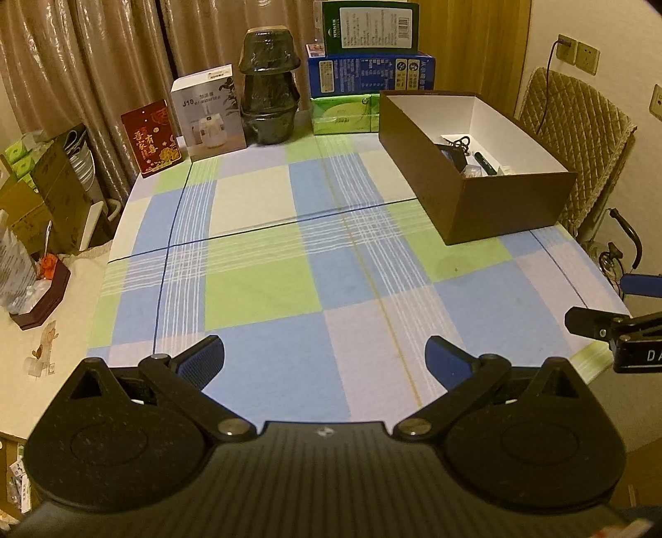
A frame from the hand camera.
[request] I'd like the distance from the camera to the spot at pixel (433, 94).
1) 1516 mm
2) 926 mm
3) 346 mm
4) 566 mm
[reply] 4
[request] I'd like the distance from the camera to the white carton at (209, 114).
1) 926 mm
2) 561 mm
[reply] 2
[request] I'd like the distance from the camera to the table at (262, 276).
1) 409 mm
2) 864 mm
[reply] 1
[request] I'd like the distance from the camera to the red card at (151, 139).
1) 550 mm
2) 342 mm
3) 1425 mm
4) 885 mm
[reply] 1
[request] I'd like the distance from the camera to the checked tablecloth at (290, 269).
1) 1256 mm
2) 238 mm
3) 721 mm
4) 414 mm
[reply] 4
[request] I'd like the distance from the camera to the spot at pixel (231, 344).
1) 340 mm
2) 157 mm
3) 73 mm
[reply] 1
